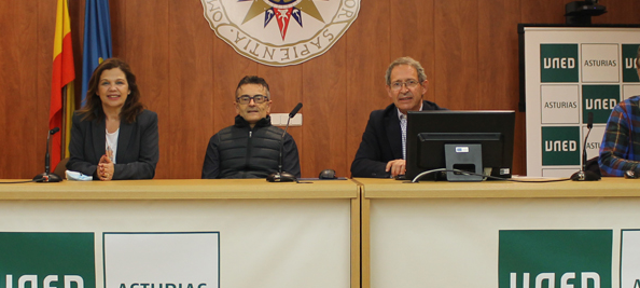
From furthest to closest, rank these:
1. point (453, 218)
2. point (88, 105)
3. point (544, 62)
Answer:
point (544, 62) > point (88, 105) > point (453, 218)

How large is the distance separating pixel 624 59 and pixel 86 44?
3.62 metres

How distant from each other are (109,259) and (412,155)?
110 cm

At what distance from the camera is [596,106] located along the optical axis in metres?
3.71

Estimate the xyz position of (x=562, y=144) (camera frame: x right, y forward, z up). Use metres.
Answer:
(1.65, 3.70, 0.00)

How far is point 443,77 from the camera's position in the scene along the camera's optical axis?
12.9 feet

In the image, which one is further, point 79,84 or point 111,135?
point 79,84

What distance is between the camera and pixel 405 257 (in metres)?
1.83

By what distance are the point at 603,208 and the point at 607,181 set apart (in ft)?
0.54

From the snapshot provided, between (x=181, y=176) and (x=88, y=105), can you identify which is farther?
(x=181, y=176)

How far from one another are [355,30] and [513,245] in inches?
95.4

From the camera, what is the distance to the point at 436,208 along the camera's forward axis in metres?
1.82

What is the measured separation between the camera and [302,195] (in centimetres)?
182

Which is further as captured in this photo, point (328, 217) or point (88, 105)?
point (88, 105)

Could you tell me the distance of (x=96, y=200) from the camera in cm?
186

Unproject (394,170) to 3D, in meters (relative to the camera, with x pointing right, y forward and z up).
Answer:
(0.32, 2.37, -0.12)

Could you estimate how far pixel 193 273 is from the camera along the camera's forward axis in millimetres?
1846

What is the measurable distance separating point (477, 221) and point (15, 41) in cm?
355

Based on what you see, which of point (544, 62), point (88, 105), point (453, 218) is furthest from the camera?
point (544, 62)

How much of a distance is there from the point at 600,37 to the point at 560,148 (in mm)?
803

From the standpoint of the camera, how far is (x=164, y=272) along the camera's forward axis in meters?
1.85

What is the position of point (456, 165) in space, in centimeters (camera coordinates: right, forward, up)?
(51, 203, -8)

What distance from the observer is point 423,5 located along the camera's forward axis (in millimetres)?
3927
